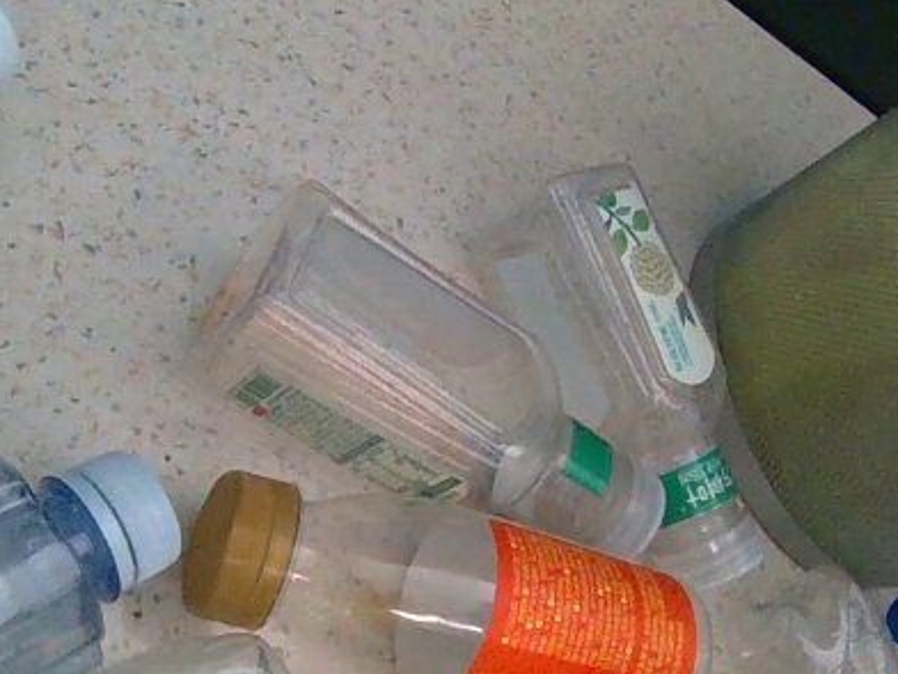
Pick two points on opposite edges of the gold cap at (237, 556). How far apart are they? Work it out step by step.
Physical size ≈ 3.9 cm
Opposite edges: (222, 620), (258, 475)
Size in the image = √((258 - 222)² + (620 - 475)²) = 149 px
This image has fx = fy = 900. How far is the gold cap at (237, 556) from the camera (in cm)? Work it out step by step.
Distance from the camera = focal length · physical size / size in the image = 900 · 3.9 / 149 = 23.6 cm
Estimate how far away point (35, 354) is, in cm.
24.5
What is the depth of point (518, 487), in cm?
27.7
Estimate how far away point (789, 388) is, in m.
0.384
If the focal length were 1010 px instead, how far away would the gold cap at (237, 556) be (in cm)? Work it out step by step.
Distance from the camera = focal length · physical size / size in the image = 1010 · 3.9 / 149 = 26.4 cm
